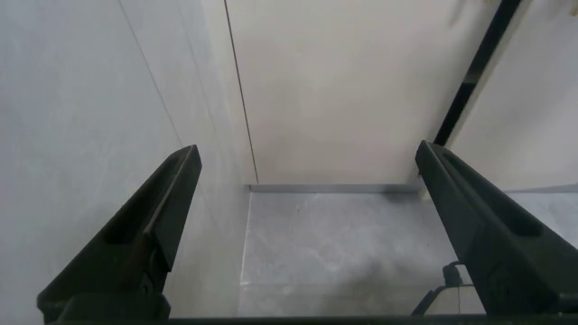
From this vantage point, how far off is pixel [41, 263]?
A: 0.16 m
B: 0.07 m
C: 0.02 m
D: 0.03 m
A
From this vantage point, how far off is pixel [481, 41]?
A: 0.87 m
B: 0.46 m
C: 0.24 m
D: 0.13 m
B
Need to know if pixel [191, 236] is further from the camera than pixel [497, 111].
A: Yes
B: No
B
